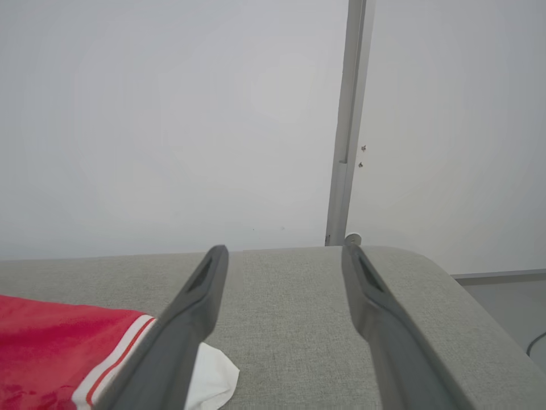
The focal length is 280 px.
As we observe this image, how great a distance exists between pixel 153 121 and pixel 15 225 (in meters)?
0.36

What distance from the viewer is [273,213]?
623mm

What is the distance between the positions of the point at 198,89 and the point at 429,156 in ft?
1.82

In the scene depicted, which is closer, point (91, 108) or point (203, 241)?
point (91, 108)

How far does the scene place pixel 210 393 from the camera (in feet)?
0.77

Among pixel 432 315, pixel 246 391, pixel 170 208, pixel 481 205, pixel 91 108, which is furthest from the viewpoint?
pixel 481 205

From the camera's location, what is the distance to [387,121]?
0.63 m

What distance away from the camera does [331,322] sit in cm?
32.0

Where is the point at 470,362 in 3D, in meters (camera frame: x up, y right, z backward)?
(-0.163, 0.204, -0.281)

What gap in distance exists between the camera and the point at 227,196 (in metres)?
0.59

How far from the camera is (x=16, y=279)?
15.36 inches

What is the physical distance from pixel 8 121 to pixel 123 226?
0.27 meters

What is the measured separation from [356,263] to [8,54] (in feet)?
2.05

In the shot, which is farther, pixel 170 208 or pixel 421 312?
pixel 170 208

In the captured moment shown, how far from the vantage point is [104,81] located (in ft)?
1.55

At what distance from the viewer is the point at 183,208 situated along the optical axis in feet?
1.94

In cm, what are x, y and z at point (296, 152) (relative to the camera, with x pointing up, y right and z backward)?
(10.6, 4.6, -56.8)

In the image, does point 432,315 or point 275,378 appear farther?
point 432,315

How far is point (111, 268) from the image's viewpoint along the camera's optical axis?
41.2 cm

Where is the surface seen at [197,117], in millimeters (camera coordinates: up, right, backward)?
(159, -138, -517)

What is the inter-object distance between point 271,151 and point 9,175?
492mm

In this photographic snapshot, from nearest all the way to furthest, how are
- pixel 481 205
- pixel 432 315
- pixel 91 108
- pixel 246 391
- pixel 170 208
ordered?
pixel 246 391, pixel 432 315, pixel 91 108, pixel 170 208, pixel 481 205

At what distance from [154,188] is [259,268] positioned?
0.29m
